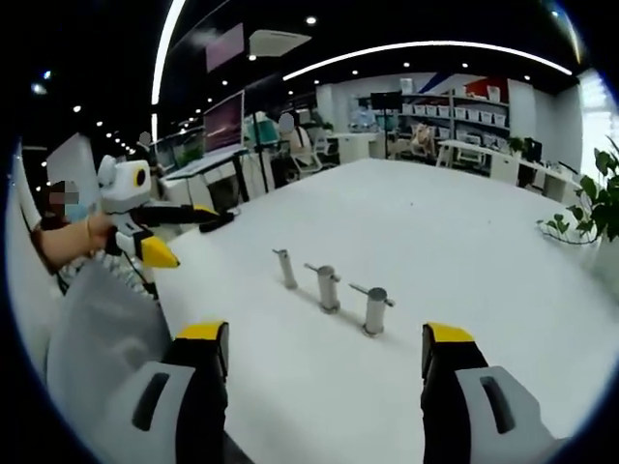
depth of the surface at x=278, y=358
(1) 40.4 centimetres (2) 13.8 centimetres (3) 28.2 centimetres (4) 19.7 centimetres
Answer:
(4)
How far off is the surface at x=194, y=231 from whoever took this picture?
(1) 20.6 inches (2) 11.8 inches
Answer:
(1)
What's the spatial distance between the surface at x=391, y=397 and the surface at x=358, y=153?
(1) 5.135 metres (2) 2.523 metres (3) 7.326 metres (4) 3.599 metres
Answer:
(4)
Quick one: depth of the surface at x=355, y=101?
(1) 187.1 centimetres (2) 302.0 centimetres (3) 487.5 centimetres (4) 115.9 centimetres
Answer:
(3)
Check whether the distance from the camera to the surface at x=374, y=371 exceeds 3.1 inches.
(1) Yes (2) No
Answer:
(1)
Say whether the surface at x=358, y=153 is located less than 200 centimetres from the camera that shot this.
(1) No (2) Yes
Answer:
(1)
